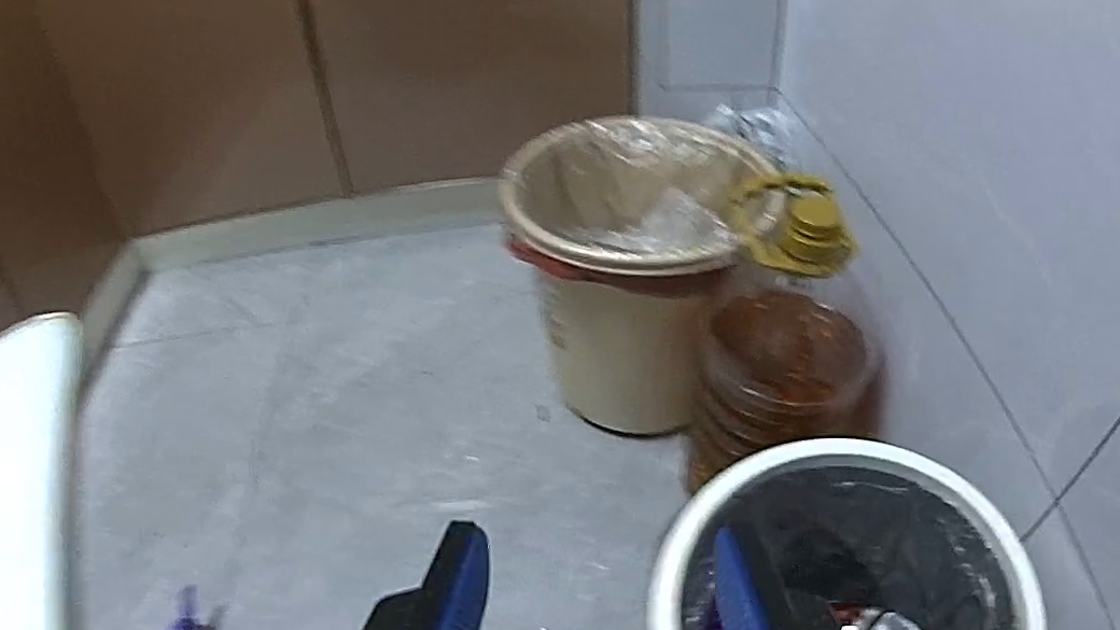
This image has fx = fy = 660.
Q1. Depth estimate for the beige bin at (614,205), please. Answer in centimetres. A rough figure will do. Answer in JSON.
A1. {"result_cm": 73}

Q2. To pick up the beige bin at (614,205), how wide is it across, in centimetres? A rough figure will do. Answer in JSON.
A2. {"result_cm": 19}

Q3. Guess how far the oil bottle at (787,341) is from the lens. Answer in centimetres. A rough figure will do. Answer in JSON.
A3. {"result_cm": 55}

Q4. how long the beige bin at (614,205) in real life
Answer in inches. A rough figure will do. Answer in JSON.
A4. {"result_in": 13}

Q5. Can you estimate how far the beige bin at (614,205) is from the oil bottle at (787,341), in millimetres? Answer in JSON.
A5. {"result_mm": 284}

